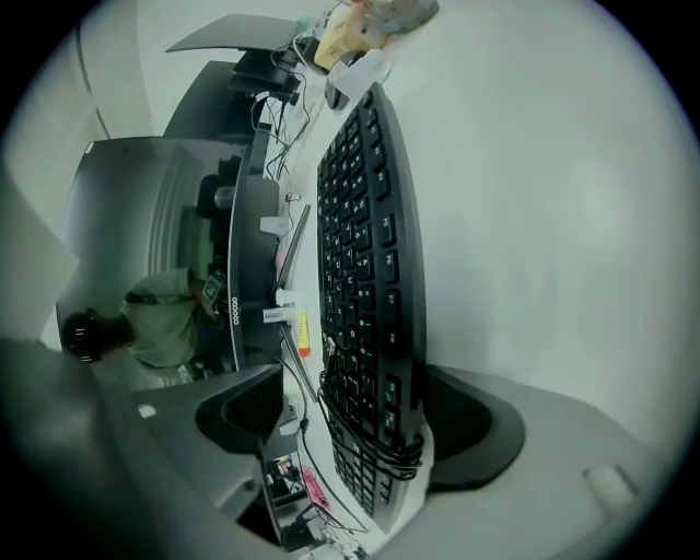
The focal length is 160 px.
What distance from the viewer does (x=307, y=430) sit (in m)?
0.327

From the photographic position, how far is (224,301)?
0.730 feet

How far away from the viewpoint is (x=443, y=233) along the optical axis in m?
0.089

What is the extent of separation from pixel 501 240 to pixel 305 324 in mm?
266

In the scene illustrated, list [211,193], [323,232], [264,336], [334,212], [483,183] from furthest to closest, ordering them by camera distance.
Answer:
[264,336], [211,193], [323,232], [334,212], [483,183]

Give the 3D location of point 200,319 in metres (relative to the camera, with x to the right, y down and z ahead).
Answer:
(-0.227, 0.058, 0.196)

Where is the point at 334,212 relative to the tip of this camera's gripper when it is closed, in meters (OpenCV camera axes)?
(-0.006, -0.105, 0.012)

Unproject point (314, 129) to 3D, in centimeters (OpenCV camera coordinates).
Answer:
(-6.8, -28.5, 24.1)

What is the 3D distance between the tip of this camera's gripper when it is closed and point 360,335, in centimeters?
2.6

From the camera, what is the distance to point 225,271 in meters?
0.226

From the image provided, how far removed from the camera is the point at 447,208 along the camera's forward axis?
86 millimetres

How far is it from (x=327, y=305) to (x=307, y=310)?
113 millimetres

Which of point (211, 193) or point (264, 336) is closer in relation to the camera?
point (211, 193)

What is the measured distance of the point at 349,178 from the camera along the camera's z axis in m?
0.103

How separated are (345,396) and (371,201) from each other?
0.152 metres

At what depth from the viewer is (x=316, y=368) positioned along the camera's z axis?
24.4cm

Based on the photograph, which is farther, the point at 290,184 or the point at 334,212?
the point at 290,184

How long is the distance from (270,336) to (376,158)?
390mm

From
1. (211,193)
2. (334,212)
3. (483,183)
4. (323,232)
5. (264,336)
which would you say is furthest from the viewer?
(264,336)

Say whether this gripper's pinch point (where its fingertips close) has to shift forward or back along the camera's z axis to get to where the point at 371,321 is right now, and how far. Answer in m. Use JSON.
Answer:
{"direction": "back", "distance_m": 0.020}

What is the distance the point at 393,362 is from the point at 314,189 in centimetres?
25.3

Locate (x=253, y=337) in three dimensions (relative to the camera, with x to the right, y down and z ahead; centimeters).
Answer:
(-19.7, 11.3, 29.7)

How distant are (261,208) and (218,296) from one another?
0.757ft

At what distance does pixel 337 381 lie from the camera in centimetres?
13.6

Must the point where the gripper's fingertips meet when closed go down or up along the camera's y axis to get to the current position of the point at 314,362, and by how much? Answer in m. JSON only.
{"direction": "down", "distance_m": 0.078}

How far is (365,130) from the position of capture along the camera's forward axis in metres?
0.087

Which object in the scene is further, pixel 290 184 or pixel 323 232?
pixel 290 184
